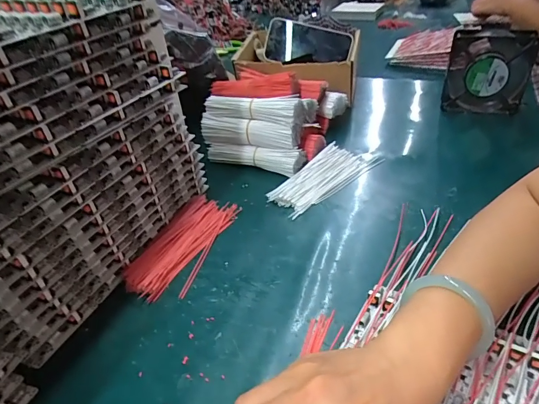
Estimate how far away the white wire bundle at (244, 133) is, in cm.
54.7
